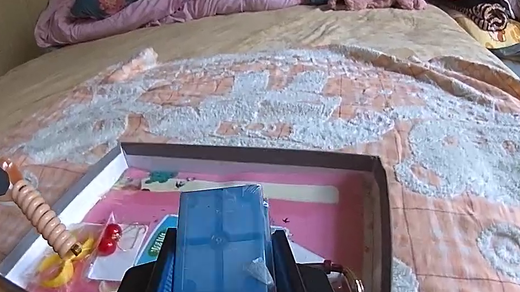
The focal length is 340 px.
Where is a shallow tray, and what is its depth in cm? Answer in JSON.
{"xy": [378, 214], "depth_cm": 26.9}
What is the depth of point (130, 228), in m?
0.313
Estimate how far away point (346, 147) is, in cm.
39.8
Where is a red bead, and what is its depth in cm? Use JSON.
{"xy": [110, 235], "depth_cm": 28.6}
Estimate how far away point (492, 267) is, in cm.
20.4
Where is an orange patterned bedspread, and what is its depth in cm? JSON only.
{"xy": [503, 214], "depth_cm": 24.7}
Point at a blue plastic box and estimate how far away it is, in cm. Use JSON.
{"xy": [224, 249], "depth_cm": 10.3}
